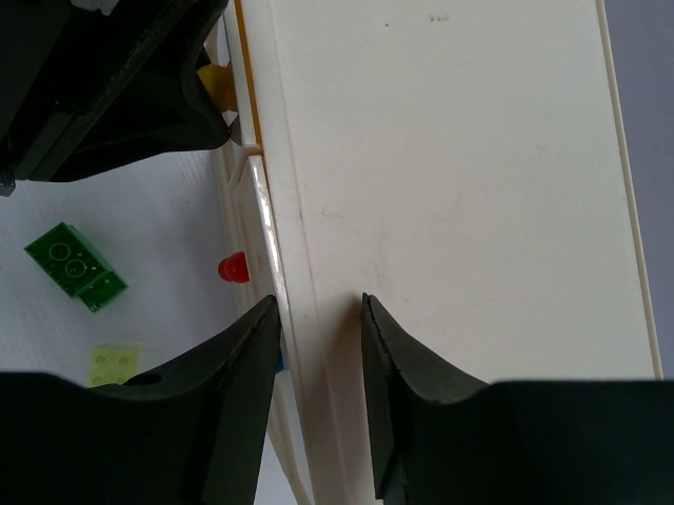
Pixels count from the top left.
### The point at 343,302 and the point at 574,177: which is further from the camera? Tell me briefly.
The point at 574,177 is the farther one.

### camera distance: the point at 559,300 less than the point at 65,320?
yes

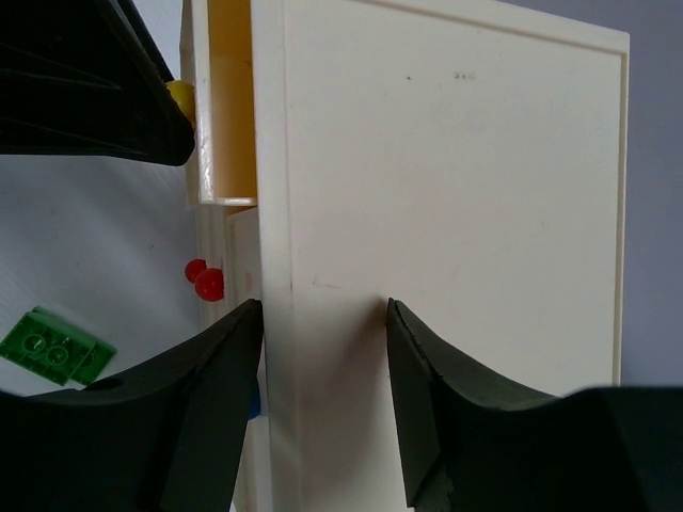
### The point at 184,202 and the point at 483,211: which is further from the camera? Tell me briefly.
The point at 184,202 is the farther one.

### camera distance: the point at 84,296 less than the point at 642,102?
yes

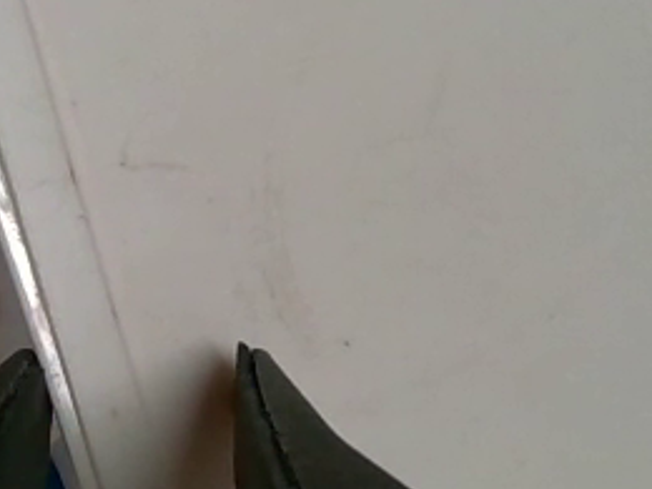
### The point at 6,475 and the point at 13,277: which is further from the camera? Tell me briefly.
The point at 13,277 is the farther one.

